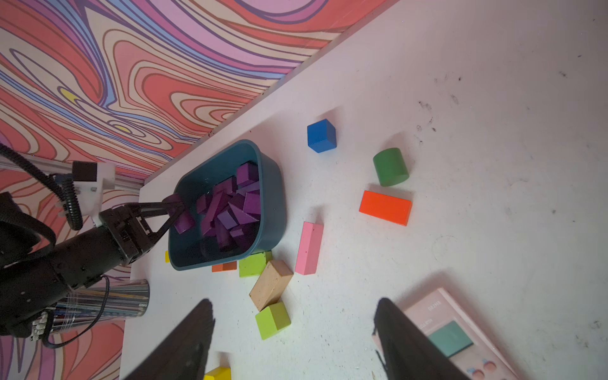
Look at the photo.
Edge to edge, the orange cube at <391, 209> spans 1 inch.
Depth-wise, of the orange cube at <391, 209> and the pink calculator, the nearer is the pink calculator.
